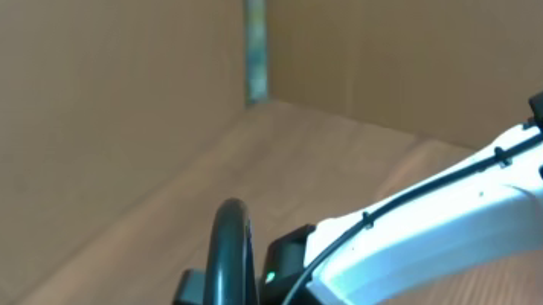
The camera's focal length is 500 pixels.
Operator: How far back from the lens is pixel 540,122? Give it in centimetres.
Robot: Close to 32.9 centimetres.
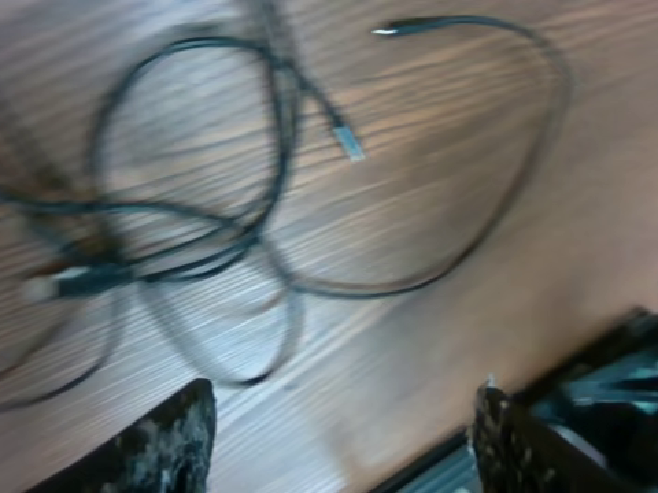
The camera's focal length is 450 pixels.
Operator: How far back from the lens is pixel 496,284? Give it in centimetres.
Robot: Close to 40.9 centimetres.
